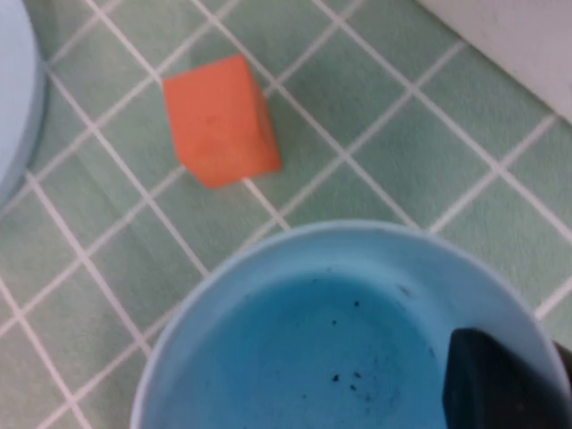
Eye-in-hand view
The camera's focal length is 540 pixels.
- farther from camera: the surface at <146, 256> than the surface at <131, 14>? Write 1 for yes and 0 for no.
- 0
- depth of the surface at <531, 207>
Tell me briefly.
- It's about 227 mm away.
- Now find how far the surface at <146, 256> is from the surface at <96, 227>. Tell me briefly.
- Approximately 33 mm.
